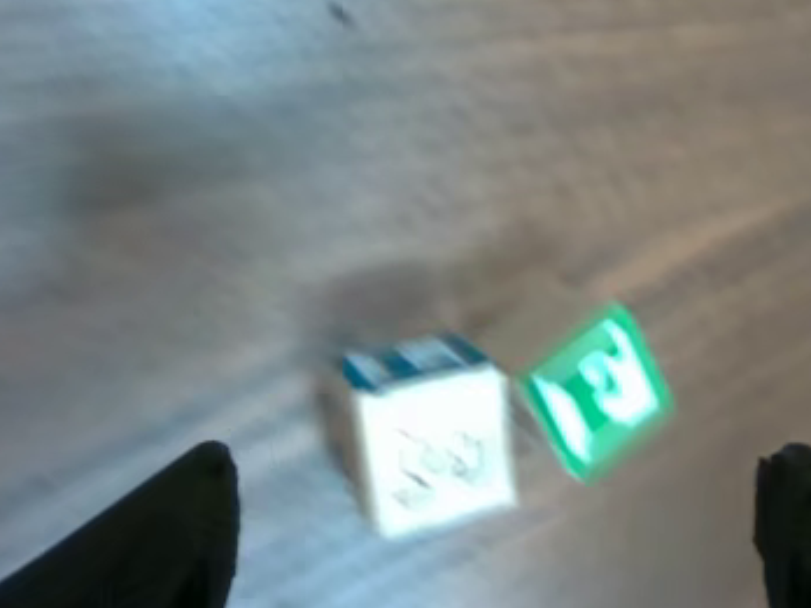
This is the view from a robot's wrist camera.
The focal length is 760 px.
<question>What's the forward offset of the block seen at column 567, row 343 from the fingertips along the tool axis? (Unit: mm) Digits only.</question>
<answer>63</answer>
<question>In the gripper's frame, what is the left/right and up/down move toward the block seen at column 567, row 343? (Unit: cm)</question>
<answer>right: 1.6 / down: 2.3</answer>
